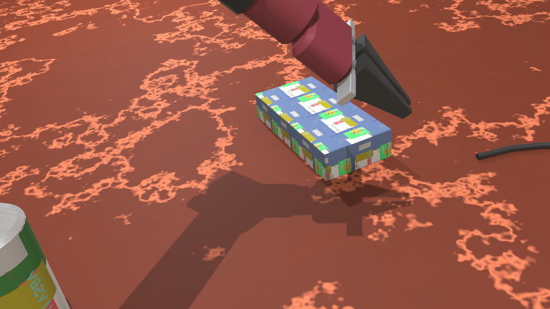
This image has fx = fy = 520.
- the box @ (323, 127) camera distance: 594 mm
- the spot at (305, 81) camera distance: 703 mm
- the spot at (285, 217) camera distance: 525 mm
